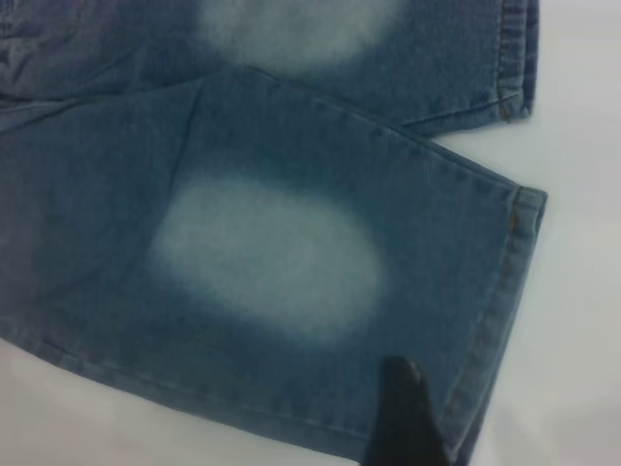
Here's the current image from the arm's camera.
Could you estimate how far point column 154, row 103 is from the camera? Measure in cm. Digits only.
45.5
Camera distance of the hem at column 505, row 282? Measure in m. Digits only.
0.355
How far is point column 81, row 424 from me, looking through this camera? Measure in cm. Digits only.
41.6
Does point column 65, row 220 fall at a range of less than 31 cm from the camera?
No.
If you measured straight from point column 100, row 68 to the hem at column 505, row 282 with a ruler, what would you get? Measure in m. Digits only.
0.355
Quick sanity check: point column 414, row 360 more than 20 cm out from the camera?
Yes.
